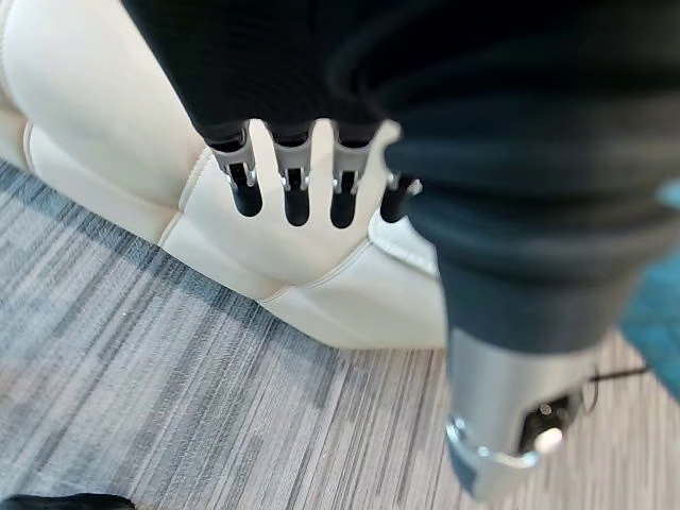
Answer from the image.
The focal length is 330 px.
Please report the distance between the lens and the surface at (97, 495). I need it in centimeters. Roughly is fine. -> about 51 centimeters
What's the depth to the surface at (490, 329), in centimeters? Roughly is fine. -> about 6 centimeters
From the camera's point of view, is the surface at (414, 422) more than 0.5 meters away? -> yes
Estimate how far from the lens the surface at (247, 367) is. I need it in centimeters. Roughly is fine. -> about 68 centimeters
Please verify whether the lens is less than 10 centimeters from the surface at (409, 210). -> yes
